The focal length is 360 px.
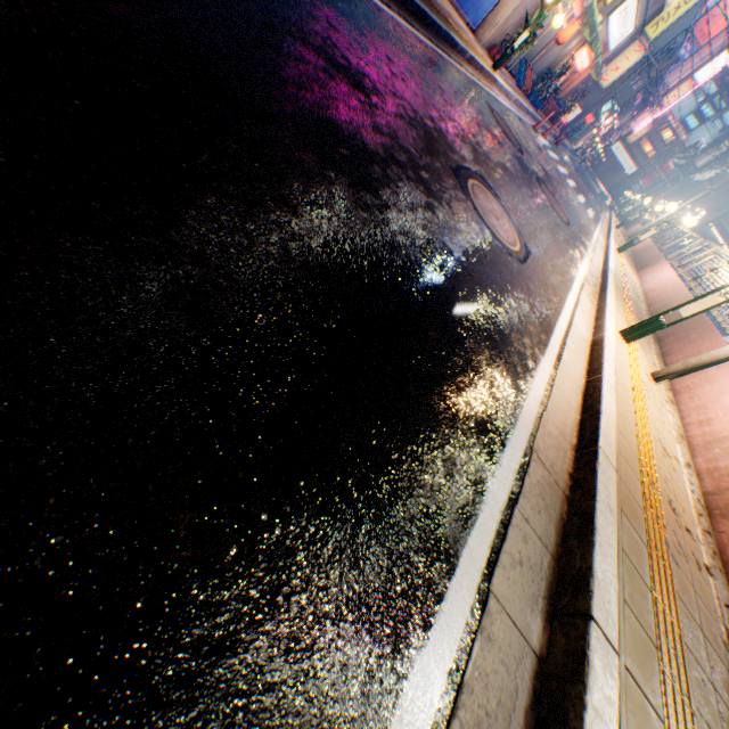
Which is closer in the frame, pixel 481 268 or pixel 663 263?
pixel 481 268

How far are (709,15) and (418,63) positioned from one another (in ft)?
197

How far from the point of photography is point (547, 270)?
514cm

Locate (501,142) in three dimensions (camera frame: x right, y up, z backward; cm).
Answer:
(284, 458, -754)

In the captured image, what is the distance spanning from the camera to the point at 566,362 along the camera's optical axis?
3770mm

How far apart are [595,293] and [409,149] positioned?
5.43 metres

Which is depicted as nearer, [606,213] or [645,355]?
[645,355]

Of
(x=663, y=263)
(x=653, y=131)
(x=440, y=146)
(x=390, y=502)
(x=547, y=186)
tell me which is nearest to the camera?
(x=390, y=502)

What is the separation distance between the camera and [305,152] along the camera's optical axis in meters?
2.14

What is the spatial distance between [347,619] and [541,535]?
54.0 inches

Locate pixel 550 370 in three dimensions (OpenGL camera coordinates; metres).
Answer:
(1.72, -0.06, -3.37)

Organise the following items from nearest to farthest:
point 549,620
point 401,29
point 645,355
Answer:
1. point 549,620
2. point 401,29
3. point 645,355

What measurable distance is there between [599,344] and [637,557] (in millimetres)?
2962

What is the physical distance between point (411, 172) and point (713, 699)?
4.09 metres

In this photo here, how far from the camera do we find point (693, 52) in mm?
41062

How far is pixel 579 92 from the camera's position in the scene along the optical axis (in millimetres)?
32062

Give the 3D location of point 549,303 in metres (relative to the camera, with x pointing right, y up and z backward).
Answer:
(2.24, 0.74, -4.41)

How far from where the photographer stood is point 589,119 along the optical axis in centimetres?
3378

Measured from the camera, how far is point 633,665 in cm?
168

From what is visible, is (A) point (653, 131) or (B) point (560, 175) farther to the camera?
(A) point (653, 131)

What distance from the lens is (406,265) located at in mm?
2359

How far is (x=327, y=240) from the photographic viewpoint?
1.90 meters

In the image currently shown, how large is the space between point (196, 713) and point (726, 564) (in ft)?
15.3
